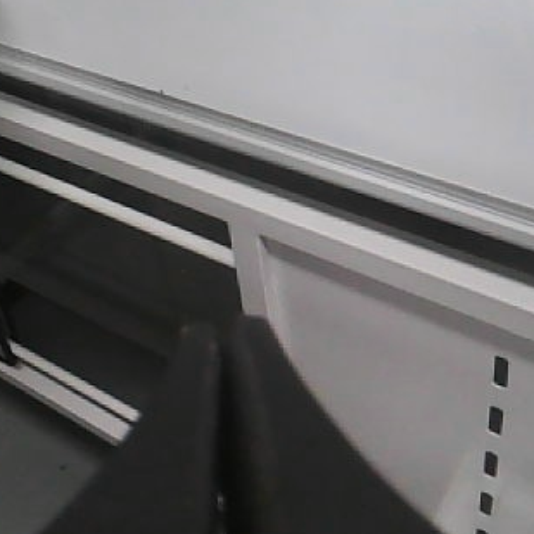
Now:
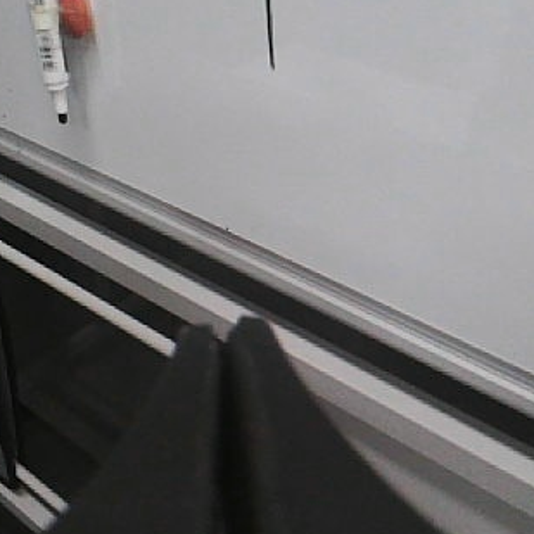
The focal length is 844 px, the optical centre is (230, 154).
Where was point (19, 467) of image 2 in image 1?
[14, 345]
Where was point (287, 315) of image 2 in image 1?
[244, 171]
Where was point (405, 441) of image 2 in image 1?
[370, 275]
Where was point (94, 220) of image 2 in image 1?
[30, 101]
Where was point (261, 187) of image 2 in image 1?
[190, 44]
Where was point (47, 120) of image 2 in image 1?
out of view
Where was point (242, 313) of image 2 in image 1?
[195, 174]
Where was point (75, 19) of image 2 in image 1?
out of view
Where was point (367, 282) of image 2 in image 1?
[311, 127]
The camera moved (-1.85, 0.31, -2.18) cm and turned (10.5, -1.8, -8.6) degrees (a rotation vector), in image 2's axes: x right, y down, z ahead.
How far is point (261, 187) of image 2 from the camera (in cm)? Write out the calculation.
Same point in image 1: (190, 44)
Lens distortion: small
Corrected for the turn = (190, 44) rotated by (-10.5, 1.8, 8.6) degrees = (222, 196)
Parallax in x = 222 - 261 = -39 px
Pixels from centre = 222 - 230 = -8 px
Depth = (focal length · move right - pixels from centre · move ahead) / parallax = (844 · (-1.85) - (-8) · (-2.18)) / (-39) = (-1561.4 - 17.44) / (-39) = -1578.84 / (-39) = 40.5 cm
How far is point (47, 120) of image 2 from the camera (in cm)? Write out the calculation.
Same point in image 1: out of view, so can't triangulate
Depth by eye ≈ 50.7 cm
